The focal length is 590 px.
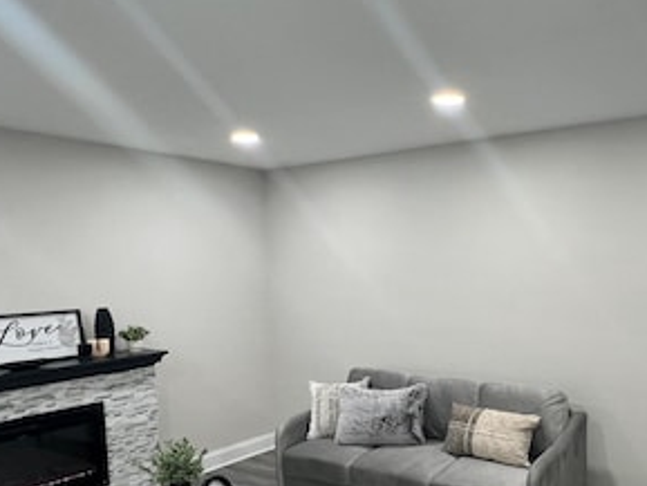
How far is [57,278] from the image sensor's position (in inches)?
176

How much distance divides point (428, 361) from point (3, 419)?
2.61 meters

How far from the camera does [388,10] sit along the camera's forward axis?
2136 mm

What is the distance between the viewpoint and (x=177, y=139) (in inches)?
176

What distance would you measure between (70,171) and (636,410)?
4.07m

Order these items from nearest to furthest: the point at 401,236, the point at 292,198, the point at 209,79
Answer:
the point at 209,79, the point at 401,236, the point at 292,198

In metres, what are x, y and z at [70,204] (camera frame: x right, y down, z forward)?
(-1.60, -0.21, 4.57)

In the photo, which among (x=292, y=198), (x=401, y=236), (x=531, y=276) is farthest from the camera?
(x=292, y=198)

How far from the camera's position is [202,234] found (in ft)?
17.1

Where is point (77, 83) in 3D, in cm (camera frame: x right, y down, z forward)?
(-109, -73, 329)

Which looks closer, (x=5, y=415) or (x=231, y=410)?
(x=5, y=415)

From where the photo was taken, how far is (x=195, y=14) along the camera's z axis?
2331mm

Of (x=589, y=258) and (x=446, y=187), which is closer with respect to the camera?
(x=589, y=258)

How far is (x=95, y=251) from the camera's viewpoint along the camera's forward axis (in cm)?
464

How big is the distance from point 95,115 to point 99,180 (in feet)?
2.93

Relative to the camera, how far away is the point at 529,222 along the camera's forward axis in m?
3.76

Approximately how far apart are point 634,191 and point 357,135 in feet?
6.03

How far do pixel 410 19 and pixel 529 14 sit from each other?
423mm

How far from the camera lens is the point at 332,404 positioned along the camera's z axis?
13.4 ft

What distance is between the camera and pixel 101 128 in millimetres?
4251

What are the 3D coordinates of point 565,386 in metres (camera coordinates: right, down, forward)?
(1.59, 0.94, 3.53)

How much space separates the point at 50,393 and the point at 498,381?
9.22ft

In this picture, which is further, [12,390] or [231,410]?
[231,410]
